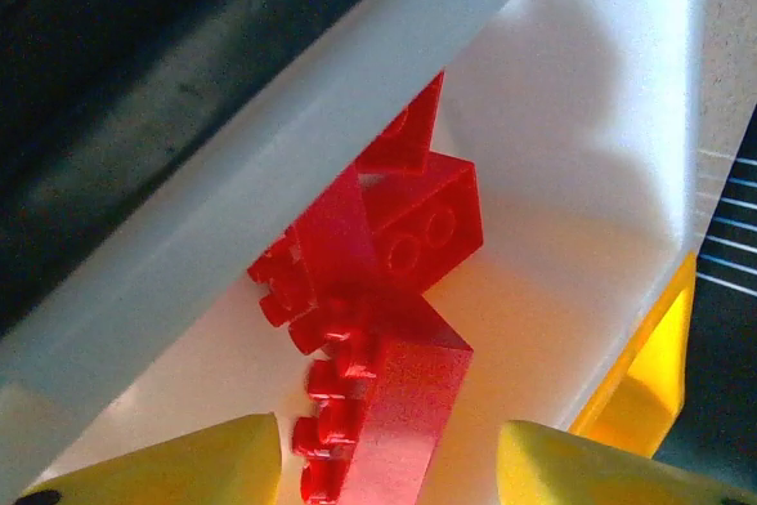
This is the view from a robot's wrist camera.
Sideways move to line up with the white container seen at (587, 183), please. 2 in to the right
what's the forward distance to the white container seen at (587, 183) from the fingertips along the approach axis 3 in
Report the white container seen at (587, 183)'s offset above or below the gripper's aim line in the tool frame. 1 in up
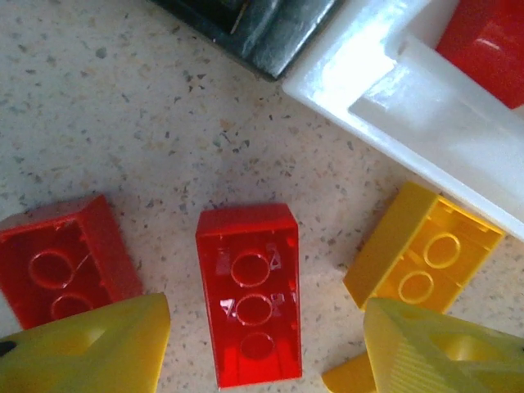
Sideways move to line up with the yellow brick seen at (422, 258), please. 2 in to the right
Report the black bin seen at (253, 24)'s offset above or below the gripper's aim line in the tool frame. 3 in up
